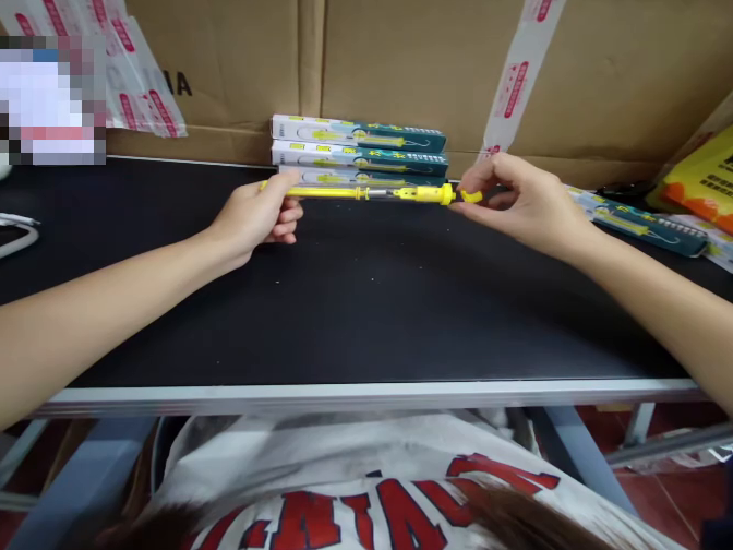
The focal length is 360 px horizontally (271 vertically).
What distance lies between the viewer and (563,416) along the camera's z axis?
0.455 meters

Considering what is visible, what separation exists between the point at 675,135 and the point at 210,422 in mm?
813

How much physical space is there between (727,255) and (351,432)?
0.492 meters

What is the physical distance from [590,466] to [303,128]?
0.585 meters

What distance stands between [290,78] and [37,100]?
0.265m

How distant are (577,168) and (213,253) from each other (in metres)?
0.533

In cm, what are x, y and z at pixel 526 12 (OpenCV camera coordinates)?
(17.0, -36.7, 33.2)

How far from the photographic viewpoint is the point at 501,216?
0.928 ft

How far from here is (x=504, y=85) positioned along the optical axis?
0.401m

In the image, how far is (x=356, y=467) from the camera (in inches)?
11.19

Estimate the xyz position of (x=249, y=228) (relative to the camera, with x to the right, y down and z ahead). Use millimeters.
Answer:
(-91, -50, 271)

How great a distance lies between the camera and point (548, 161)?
496mm

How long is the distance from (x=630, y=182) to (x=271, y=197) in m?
0.570

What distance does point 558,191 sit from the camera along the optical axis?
0.254 m

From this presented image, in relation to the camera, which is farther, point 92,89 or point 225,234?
point 92,89

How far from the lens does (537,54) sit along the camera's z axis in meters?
0.370

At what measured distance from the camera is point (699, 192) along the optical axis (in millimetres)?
440

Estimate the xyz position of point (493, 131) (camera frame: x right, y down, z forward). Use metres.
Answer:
(0.172, -0.261, 0.455)

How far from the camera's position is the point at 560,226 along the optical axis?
262 millimetres
